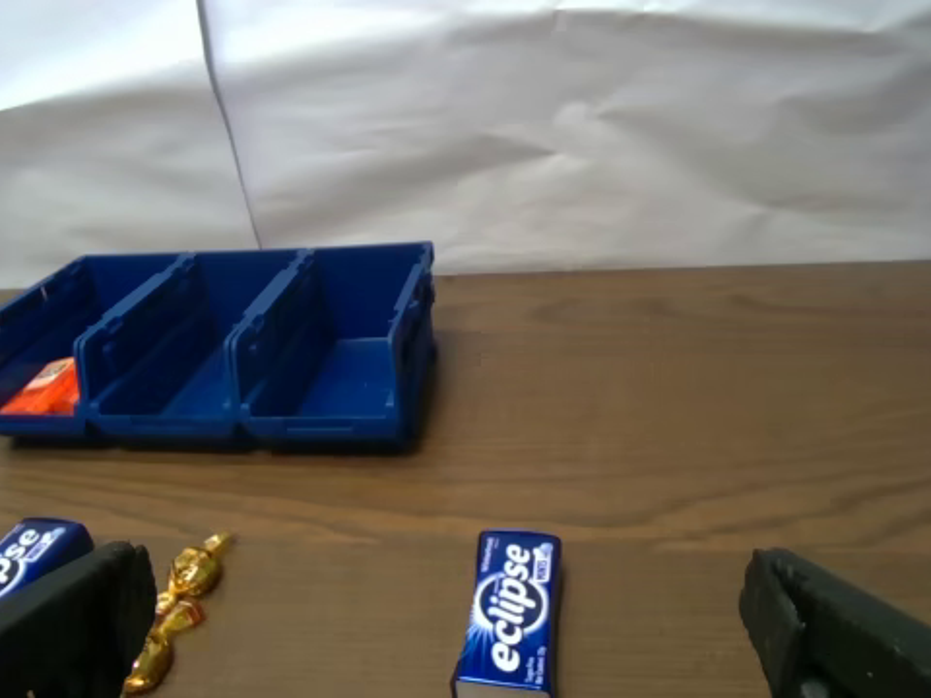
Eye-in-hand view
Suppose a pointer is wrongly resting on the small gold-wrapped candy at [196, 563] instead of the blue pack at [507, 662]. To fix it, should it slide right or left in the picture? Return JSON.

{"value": "right"}

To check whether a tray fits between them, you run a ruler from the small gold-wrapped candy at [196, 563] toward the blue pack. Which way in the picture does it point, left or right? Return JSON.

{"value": "right"}

